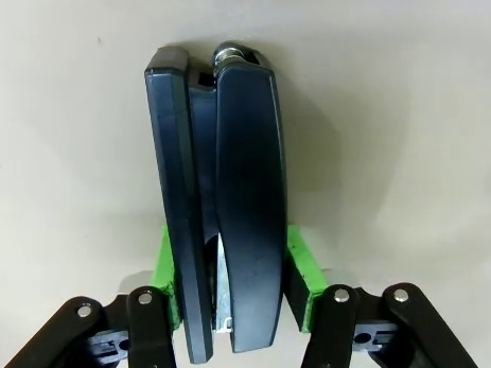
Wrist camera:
The smooth black stapler at (232, 156) measures 3.5 centimetres across.
Relative to the camera, the smooth black stapler at (232, 156) sits at a depth of 10.3 centimetres.
